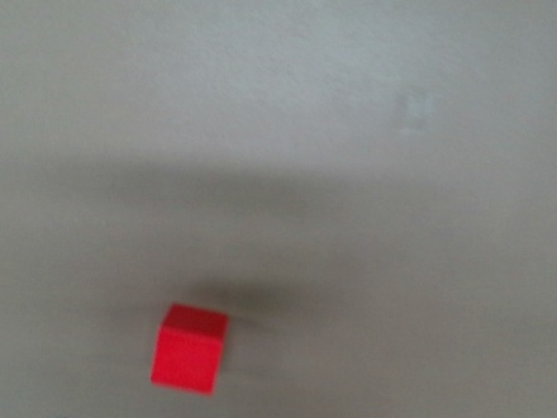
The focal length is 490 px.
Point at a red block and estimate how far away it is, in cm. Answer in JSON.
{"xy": [190, 332], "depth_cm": 37.5}
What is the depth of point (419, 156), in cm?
37.3
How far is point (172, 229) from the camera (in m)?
0.40
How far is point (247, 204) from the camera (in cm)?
38.9
